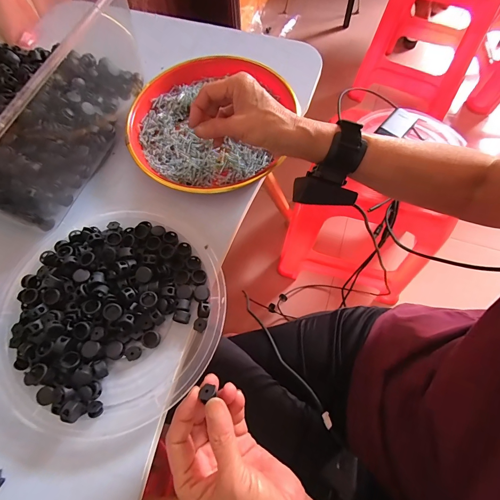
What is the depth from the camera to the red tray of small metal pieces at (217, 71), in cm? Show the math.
Edge pixels: (128, 112), (299, 112)
Real span across the line of sight ≈ 22.4 cm
Apparent span = 299 − 128 = 171 px
Focal length ≈ 310 px
Depth = focal length × real span / apparent span = 310 × 22.4 / 171 = 40.6 cm
